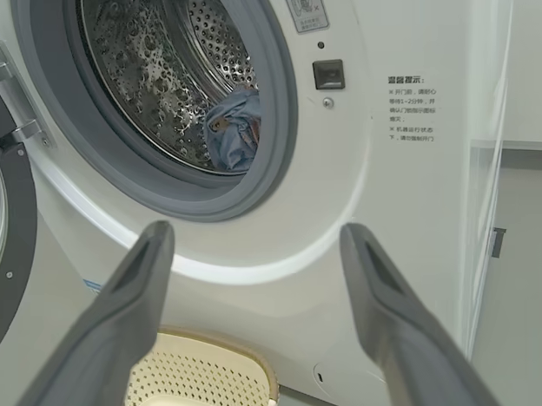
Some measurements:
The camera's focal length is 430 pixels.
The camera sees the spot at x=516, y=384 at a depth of fifty-six centimetres.
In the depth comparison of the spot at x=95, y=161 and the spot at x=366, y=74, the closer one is the spot at x=366, y=74.
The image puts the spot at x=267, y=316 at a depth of forty-nine centimetres.
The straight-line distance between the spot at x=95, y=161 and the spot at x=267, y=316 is twenty-seven centimetres.
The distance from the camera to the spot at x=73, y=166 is fifty-one centimetres.
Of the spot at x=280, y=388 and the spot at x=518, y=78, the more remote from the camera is the spot at x=518, y=78.
